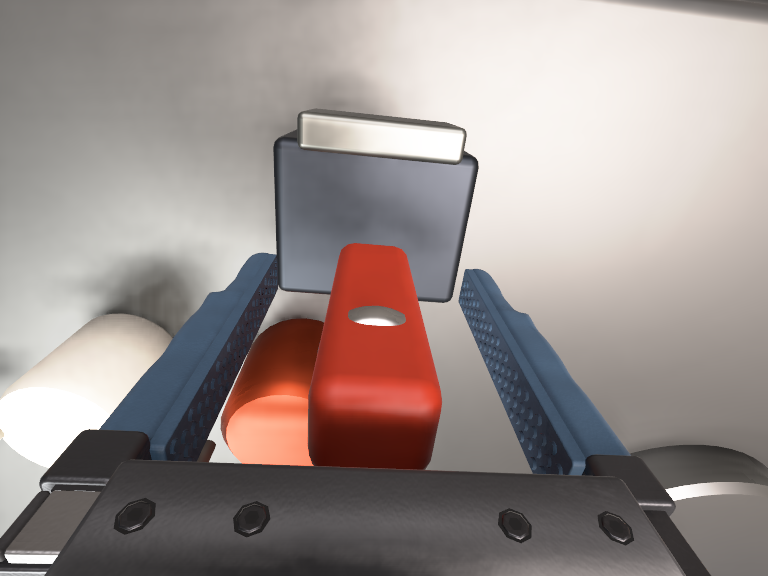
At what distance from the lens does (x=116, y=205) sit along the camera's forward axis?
0.961 feet

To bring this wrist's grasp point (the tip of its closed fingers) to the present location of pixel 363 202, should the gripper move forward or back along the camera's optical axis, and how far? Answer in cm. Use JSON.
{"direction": "forward", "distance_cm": 3.9}

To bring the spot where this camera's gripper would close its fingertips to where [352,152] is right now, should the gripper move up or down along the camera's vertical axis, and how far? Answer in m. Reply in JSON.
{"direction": "up", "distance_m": 0.052}

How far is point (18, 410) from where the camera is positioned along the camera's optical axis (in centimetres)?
26.0

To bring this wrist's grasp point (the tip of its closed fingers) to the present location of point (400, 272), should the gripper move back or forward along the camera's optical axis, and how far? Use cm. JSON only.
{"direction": "back", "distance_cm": 4.0}

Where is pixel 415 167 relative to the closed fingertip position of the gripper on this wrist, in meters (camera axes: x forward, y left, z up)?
(0.031, -0.022, 0.059)

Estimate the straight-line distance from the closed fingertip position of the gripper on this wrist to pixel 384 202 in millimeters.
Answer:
58

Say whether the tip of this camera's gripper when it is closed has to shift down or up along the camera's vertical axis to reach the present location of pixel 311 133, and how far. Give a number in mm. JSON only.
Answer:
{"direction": "up", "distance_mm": 58}

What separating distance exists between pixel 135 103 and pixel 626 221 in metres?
0.38

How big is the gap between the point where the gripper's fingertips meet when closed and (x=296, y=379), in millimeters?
138

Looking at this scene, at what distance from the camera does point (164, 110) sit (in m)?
0.26

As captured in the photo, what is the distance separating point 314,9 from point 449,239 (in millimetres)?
171

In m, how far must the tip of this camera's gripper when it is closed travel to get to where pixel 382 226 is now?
0.06

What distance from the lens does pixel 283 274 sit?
0.739 feet

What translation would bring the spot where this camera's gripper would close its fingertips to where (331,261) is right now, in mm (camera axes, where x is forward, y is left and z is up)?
(54, 25, 11)

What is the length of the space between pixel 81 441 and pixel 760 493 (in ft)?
1.90

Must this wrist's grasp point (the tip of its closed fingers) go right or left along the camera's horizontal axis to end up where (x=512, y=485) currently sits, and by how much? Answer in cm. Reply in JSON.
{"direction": "right", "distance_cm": 2.6}

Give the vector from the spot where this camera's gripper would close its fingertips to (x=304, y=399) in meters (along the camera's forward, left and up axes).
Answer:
(0.101, 0.051, -0.083)

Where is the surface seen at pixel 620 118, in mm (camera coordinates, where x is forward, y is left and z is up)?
(275, -171, 123)

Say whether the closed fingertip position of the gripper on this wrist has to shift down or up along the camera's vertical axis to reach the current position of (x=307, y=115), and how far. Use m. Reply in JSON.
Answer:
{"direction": "up", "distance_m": 0.064}
